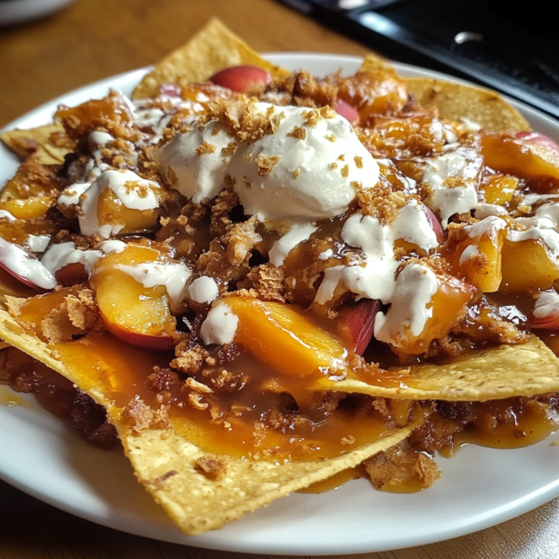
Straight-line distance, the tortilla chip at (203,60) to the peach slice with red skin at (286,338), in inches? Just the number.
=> 7.9
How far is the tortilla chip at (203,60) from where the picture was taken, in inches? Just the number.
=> 16.1
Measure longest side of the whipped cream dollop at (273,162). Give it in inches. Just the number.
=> 2.6
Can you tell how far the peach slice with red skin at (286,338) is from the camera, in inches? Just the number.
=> 9.9
